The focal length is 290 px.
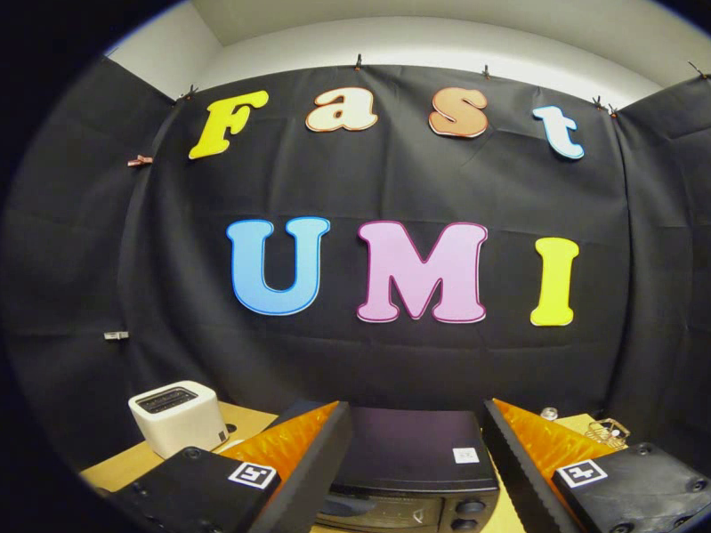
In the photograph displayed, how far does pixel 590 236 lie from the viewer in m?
0.721

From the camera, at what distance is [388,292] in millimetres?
788

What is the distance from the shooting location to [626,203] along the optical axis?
2.350ft

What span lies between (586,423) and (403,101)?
1.263 metres

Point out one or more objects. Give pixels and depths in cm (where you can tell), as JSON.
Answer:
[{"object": "white toaster", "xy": [177, 416]}, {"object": "toaster oven", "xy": [408, 479], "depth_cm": 23.3}]

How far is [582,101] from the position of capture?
2.540 feet

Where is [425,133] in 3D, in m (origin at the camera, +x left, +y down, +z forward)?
(-0.199, -0.488, 0.820)

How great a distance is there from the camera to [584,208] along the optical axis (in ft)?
2.408

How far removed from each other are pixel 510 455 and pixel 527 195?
0.898 meters

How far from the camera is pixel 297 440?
0.097 m

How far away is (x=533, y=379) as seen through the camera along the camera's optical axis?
70.5 centimetres

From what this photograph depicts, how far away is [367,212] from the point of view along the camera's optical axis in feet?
2.691

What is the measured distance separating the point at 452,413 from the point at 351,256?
538mm

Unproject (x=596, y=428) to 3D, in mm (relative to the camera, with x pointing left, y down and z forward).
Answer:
(-582, 472, 428)

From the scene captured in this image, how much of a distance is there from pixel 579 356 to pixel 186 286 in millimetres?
1330

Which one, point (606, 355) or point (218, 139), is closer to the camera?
point (606, 355)

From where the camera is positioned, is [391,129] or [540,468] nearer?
[540,468]
